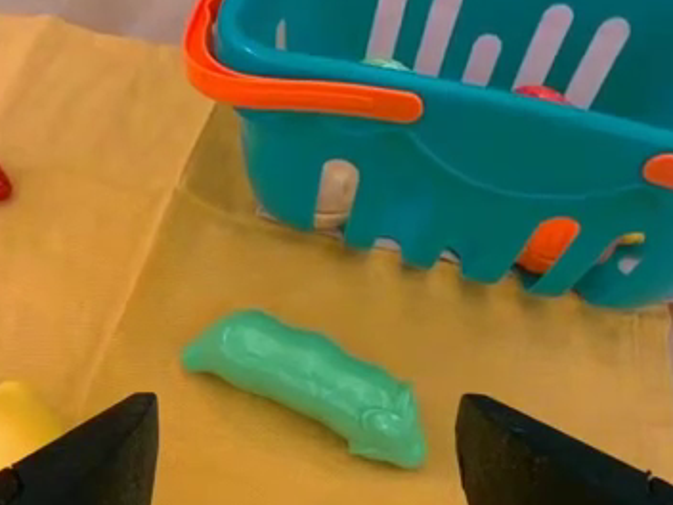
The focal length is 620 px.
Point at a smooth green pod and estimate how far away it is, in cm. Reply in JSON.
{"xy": [308, 385], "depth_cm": 21.1}
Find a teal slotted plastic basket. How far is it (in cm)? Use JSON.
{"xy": [498, 175], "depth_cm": 19.6}
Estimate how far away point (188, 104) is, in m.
0.32
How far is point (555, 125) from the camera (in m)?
0.17
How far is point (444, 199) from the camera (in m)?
0.22
